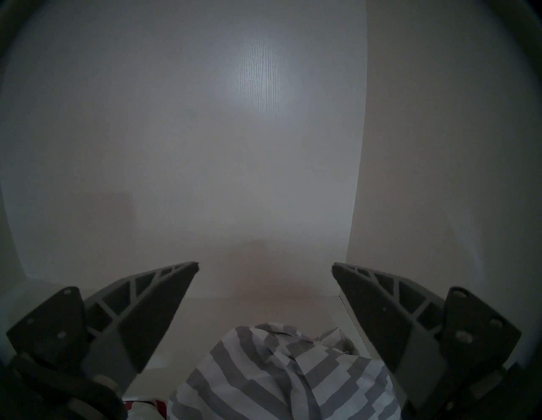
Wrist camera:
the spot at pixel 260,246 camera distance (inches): 18
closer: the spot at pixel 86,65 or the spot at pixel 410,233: spot at pixel 410,233
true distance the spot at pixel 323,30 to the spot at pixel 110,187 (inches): 21
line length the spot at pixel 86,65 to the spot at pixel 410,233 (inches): 26
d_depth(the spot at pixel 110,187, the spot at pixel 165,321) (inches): 13
